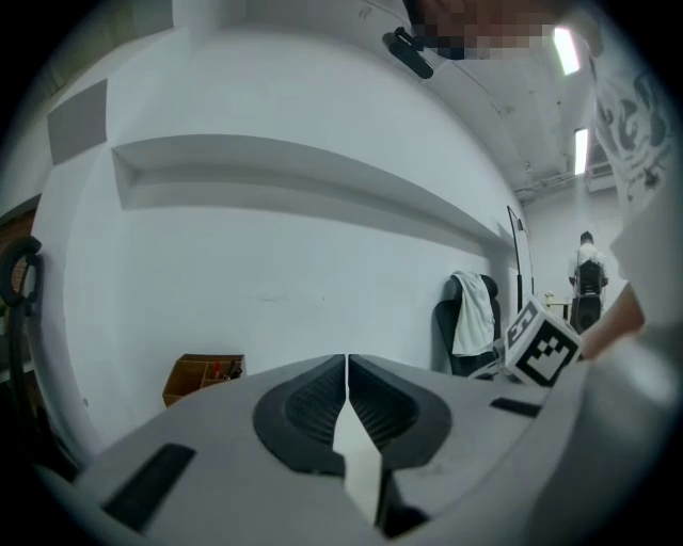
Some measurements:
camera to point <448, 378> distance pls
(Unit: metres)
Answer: 0.063 m.
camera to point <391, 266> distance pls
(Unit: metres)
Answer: 0.678 m.
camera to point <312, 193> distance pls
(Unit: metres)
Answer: 0.556 m.
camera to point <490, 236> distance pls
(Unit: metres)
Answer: 1.055 m.
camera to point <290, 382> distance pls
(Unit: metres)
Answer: 0.068 m.
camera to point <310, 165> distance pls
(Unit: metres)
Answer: 0.477 m.
